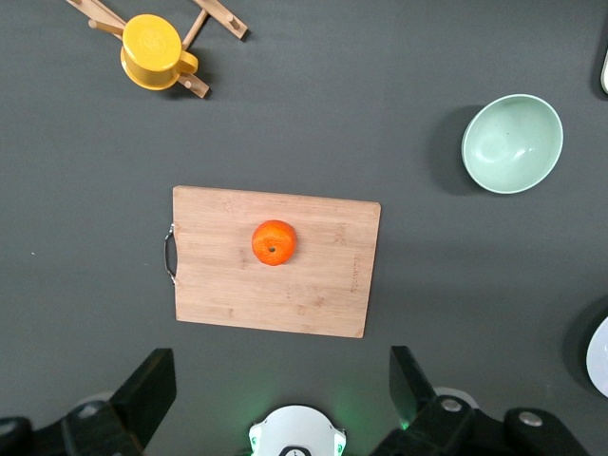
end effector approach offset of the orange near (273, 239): 38cm.
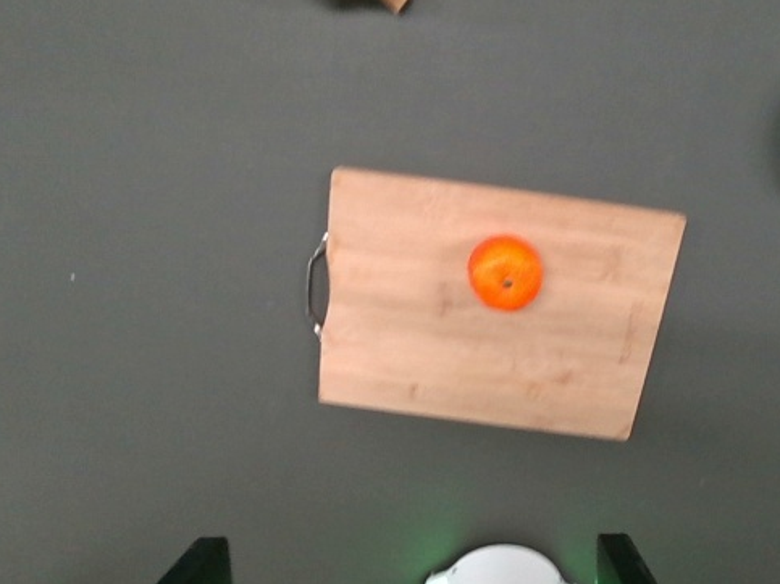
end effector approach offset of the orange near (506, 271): 39cm.
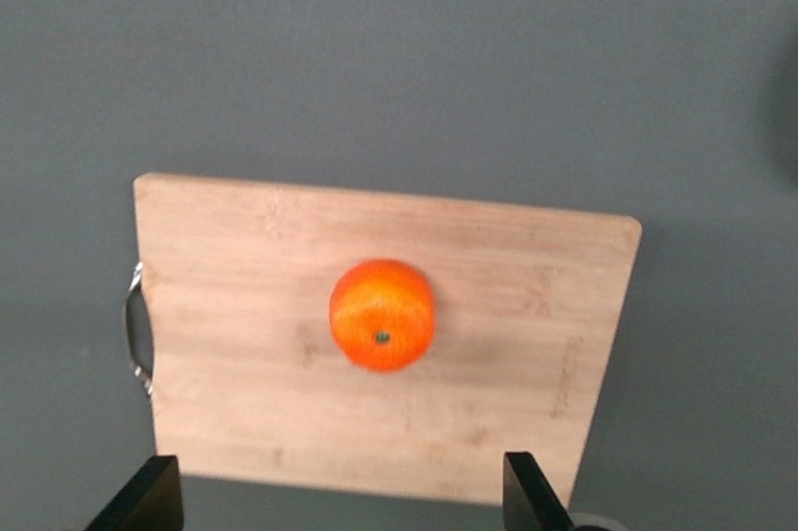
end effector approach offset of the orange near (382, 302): 16cm.
